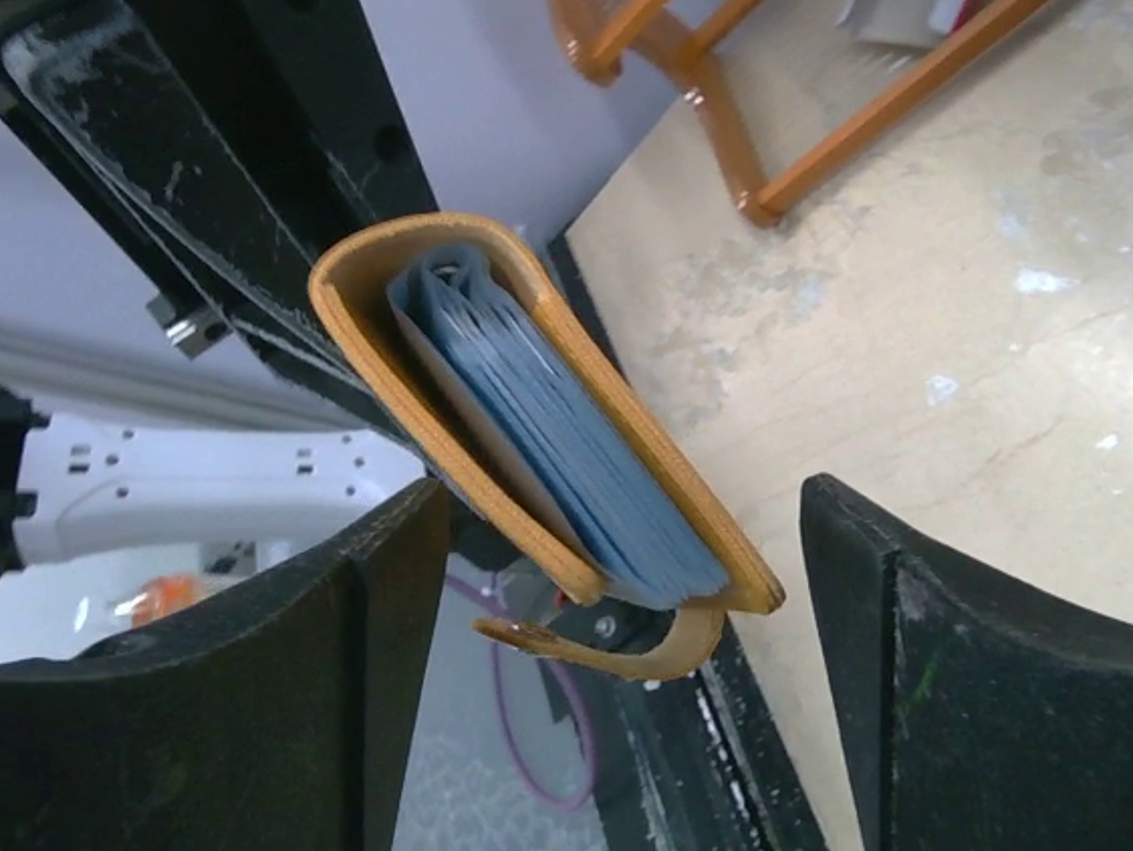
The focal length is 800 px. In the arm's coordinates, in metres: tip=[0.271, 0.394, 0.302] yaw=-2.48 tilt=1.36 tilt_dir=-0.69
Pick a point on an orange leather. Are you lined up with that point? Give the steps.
Orange leather: at (353, 275)
Going straight down, the gripper lands at: (1095, 608)
Gap right in the picture ≈ 0.006 m (measured parallel to the ground, though from here the point appears left of the landing spot)
Gap up in the picture ≈ 0.018 m
Picture right, in the arm's axes = (cos(yaw), sin(yaw)) = (cos(-2.48), sin(-2.48)) = (-0.789, -0.614)
Picture up, in the arm's axes = (-sin(yaw), cos(yaw)) = (0.614, -0.789)
Move = gap right × picture right + gap up × picture up = 0.006 × (-0.789, -0.614) + 0.018 × (0.614, -0.789) = (0.006, -0.018) m
Target = tip + move = (0.271, 0.394) + (0.006, -0.018) = (0.277, 0.376) m
Length of the move = √(0.006² + (-0.018)²) = 0.019 m
Lined up (within 0.02 m)? 0.019 < 0.02, so yes
